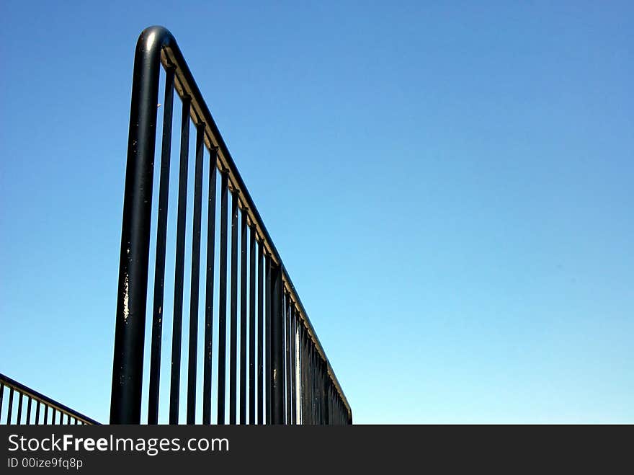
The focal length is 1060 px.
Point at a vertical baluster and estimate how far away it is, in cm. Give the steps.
Pixel: (159, 254)
Endpoints: (150, 422), (171, 67)
Size in pixels = √((171 - 150)² + (422 - 67)²) = 356 px
Actual size ≈ 67.1 cm
Depth = focal length × actual size / size in pixels = 1060 × 67.1 / 356 = 199.8 cm
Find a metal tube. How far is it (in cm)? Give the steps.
Pixel: (136, 235)
Endpoints: (124, 422), (148, 30)
Size in pixels = √((148 - 124)² + (422 - 30)²) = 393 px
Actual size ≈ 69.9 cm
Depth = focal length × actual size / size in pixels = 1060 × 69.9 / 393 = 188.5 cm
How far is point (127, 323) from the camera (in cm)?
183.6
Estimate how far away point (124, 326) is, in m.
1.835
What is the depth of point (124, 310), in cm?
184.3
